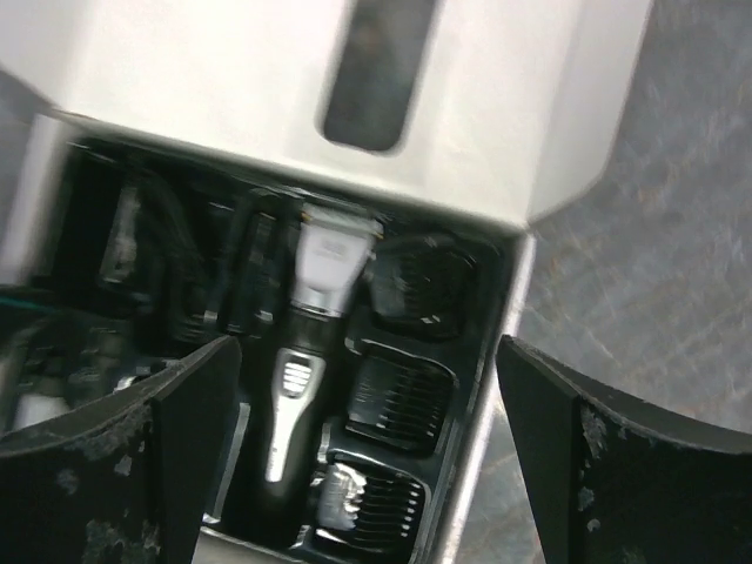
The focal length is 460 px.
Left or right: where is the black-and-silver clipper located at (300, 376) relative to the jaws? Reply in plain English.
=> The black-and-silver clipper located at (300, 376) lies to the gripper's left.
How far must the jaws travel forward to reach the level of the black-and-silver clipper located at (300, 376)? Reply in plain English.
=> Counting only the direction the gripper points, the black-and-silver clipper located at (300, 376) is ahead of the jaw tips by 0.040m.
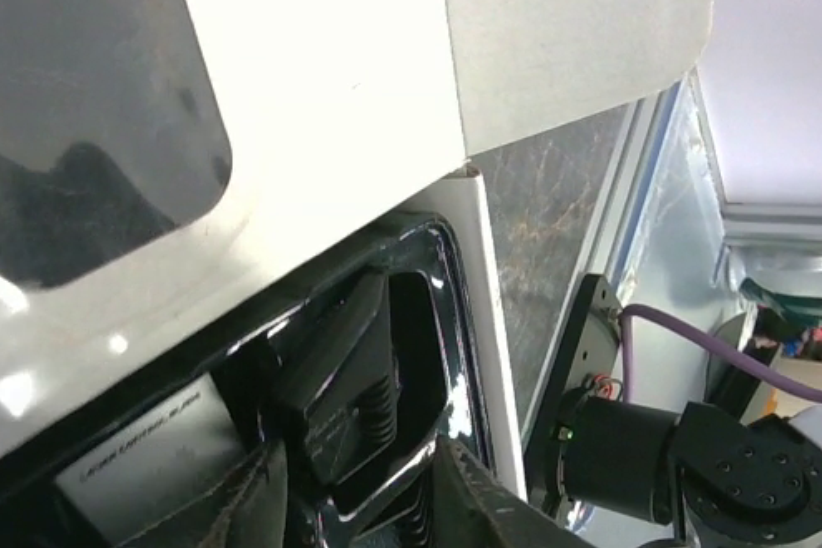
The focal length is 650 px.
How far must the jaws travel forward to reach the level of the comb attachment located at (342, 379)? Reply in plain English.
=> Counting only the direction the gripper points, the comb attachment located at (342, 379) is ahead of the jaw tips by 0.012m.
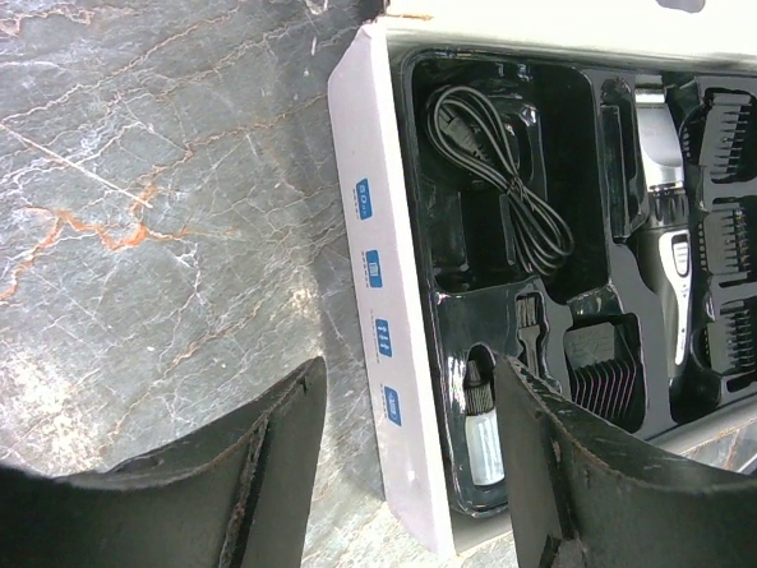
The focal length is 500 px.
How far must the jaws travel forward to reach the level of the small cylinder located at (484, 428)? Reply in plain English.
=> Counting only the direction the gripper points, the small cylinder located at (484, 428) is ahead of the jaw tips by 0.013m.
